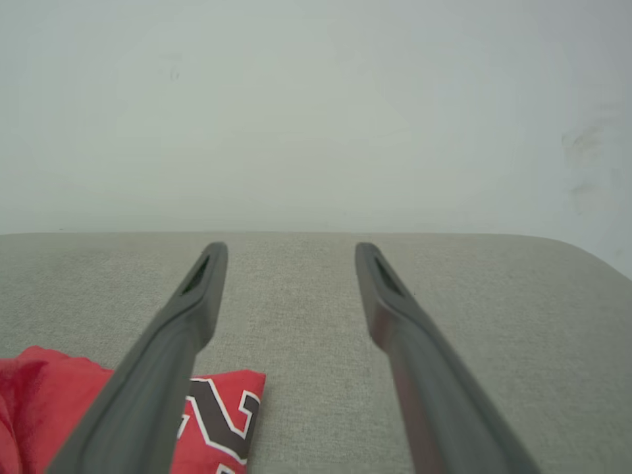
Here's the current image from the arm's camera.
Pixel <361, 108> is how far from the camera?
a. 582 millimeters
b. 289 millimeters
a
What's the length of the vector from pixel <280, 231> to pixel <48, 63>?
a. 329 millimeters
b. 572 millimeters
b
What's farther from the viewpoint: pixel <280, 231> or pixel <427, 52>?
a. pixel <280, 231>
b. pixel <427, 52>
a
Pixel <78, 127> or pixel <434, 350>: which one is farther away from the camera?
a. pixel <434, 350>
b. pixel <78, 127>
b
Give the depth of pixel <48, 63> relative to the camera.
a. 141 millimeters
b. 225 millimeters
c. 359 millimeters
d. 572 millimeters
d
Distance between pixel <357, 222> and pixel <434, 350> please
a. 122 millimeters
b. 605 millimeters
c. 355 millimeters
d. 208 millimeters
b
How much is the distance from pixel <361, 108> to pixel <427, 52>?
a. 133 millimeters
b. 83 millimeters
a
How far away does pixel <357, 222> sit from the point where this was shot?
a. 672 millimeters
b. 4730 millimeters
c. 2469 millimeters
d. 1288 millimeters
a
